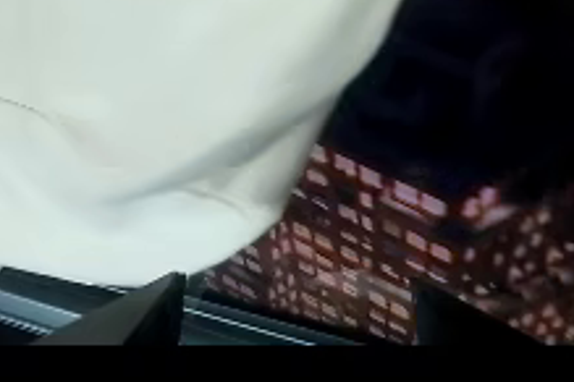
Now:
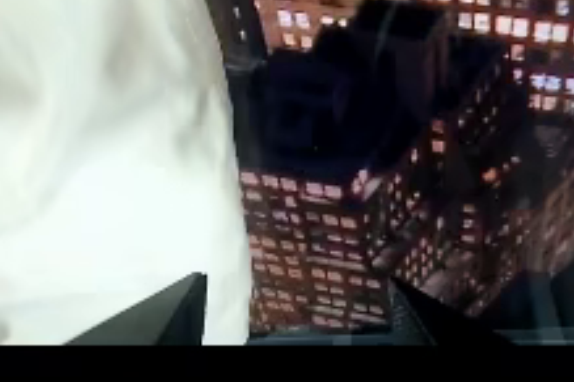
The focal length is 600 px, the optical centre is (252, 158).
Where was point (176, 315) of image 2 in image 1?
on the gripper
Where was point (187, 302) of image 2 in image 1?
on the gripper
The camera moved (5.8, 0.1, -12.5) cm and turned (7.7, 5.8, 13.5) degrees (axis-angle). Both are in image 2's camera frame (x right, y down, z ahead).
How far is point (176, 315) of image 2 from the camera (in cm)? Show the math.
In image 1: it moves with the camera, so can't triangulate
Depth: about 12.2 cm
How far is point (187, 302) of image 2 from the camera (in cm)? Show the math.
In image 1: it moves with the camera, so can't triangulate
Depth: about 13.4 cm
